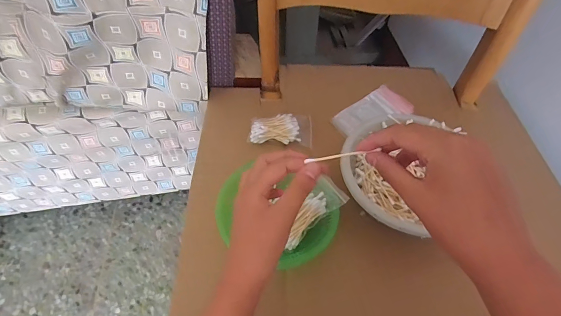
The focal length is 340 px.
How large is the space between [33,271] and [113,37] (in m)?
0.712

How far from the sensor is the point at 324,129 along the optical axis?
58.0cm

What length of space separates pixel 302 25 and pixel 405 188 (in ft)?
3.609

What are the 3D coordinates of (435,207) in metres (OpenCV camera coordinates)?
(0.109, 0.035, 0.238)

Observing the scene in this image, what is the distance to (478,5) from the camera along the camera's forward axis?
520 mm

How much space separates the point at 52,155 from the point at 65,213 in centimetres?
29.7

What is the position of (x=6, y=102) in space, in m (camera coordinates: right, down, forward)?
(-0.514, -0.103, 0.631)

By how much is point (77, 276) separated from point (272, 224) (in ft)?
2.730

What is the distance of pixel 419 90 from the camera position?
26.53 inches

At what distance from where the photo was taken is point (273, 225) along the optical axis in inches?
11.36

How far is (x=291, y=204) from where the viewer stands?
0.956 ft

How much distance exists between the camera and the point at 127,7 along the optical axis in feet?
1.663

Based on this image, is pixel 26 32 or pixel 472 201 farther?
pixel 26 32

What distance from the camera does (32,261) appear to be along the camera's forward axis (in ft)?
2.950

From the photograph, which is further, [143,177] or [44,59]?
[143,177]

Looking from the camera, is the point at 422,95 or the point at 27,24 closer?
the point at 27,24

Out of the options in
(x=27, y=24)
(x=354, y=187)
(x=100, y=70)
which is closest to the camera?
(x=354, y=187)

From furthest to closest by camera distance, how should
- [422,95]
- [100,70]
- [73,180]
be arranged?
[73,180] > [422,95] > [100,70]

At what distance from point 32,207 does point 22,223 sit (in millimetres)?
122

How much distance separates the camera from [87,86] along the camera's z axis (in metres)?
0.625

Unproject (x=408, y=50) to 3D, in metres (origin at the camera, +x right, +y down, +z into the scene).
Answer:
(0.438, -0.370, 1.156)

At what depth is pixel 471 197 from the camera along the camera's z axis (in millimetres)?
222

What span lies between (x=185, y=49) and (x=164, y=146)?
31.2 centimetres
